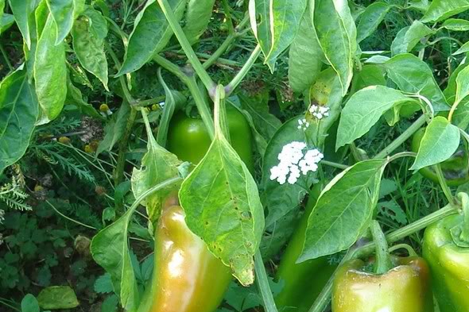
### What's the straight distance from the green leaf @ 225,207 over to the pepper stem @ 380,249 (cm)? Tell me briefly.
11.8 cm

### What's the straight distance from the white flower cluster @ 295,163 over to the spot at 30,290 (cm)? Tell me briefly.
29.8 cm

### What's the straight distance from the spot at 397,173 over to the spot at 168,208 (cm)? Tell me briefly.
28.3 cm

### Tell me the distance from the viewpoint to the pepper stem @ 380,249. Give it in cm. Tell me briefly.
That's 66.2 cm.

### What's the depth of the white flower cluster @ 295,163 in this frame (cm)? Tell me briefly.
66.6 cm.

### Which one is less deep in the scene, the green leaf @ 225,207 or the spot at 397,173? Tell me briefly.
The green leaf @ 225,207, by the look of it.

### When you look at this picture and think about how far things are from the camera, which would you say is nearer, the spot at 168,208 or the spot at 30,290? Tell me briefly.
The spot at 168,208 is nearer.

